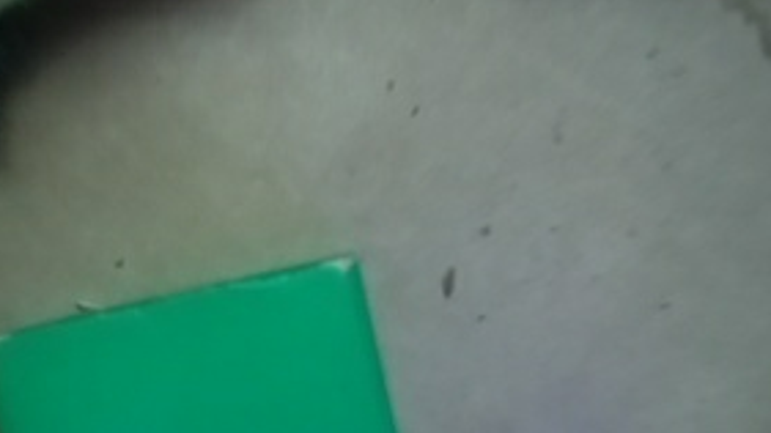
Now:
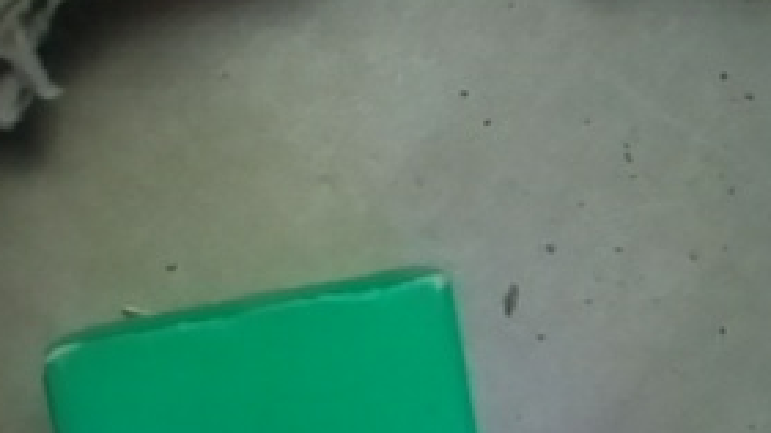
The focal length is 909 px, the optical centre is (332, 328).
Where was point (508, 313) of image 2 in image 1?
[448, 295]
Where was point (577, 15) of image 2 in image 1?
[500, 2]
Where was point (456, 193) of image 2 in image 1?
[387, 183]
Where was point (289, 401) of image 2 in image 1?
[211, 387]
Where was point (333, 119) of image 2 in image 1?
[264, 118]
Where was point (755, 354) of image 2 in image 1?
[697, 328]
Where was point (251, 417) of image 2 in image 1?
[175, 404]
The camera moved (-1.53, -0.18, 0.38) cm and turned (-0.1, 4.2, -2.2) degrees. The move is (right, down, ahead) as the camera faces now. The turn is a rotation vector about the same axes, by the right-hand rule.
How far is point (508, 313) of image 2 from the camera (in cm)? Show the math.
Match in image 1: (448, 295)
Lens distortion: small
Corrected for the turn = (448, 295) rotated by (0.1, -4.2, 2.2) degrees = (382, 297)
Disparity in x = 382 - 508 = -126 px
Pixels from centre = 382 - 332 = 50 px
Depth = (focal length × move right - pixels from centre × move ahead) / disparity = (909 × (-1.53) - 50 × 0.38) / (-126) = (-1390.77 - 19) / (-126) = -1409.77 / (-126) = 11.2 cm
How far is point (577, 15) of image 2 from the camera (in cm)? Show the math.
Match in image 1: (500, 2)
Lens distortion: small
Corrected for the turn = (500, 2) rotated by (0.1, -4.2, 2.2) degrees = (444, 9)
Disparity in x = 444 - 577 = -133 px
Pixels from centre = 444 - 332 = 112 px
Depth = (focal length × move right - pixels from centre × move ahead) / disparity = (909 × (-1.53) - 112 × 0.38) / (-133) = (-1390.77 - 42.56) / (-133) = -1433.33 / (-133) = 10.8 cm
